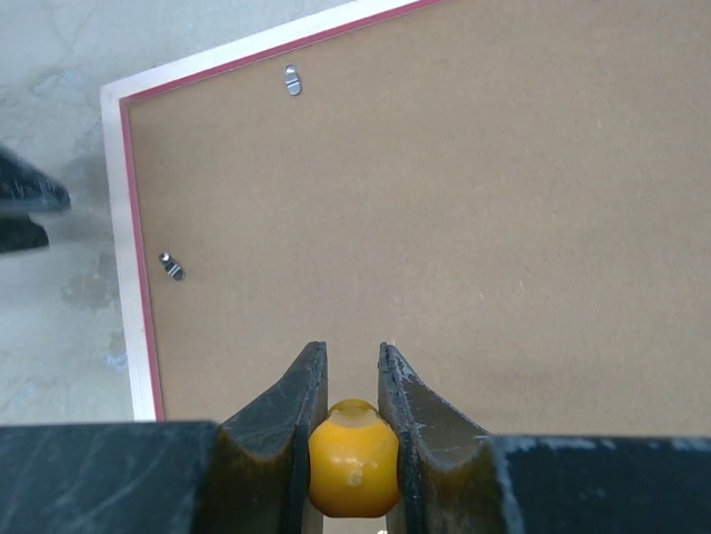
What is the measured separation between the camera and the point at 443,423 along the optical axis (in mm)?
83

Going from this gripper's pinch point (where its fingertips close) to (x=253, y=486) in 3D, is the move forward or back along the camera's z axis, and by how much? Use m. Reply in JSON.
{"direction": "back", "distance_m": 0.103}

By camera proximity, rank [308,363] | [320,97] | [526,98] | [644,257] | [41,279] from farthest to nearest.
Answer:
[41,279] → [320,97] → [526,98] → [644,257] → [308,363]

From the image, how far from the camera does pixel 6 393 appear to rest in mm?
316

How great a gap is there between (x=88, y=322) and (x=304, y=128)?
188mm

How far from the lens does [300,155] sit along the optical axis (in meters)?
0.294

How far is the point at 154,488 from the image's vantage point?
0.104ft

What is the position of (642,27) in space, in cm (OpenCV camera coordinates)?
(16.2, -13.5, 26.9)

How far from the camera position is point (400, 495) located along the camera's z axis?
7.7cm

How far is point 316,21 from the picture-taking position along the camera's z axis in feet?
0.999

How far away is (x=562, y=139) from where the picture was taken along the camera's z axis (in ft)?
0.867

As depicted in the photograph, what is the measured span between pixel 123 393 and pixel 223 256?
107 mm

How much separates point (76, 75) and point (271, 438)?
0.378 metres

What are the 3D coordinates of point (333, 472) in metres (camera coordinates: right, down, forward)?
(-0.004, 0.035, 0.082)

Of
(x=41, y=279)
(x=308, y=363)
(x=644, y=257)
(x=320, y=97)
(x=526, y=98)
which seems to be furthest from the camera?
(x=41, y=279)

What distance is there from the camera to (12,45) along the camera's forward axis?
1.225ft

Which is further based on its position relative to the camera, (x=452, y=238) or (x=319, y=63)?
(x=319, y=63)

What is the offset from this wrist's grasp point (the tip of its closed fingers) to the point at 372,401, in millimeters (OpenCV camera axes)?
(9, 44, 113)

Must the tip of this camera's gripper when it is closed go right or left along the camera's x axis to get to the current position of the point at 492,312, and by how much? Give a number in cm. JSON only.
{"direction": "right", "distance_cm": 7.3}

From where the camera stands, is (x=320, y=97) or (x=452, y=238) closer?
(x=452, y=238)

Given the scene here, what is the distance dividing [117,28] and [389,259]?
0.273 metres

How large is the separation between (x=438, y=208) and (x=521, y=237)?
48 millimetres

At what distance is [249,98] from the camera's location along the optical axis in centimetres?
30.9

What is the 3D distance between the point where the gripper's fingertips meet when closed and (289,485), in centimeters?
8.6

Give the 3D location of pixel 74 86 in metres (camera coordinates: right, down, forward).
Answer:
(-0.205, -0.132, 0.353)

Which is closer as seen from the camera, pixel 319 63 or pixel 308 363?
pixel 308 363

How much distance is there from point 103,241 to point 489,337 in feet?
0.837
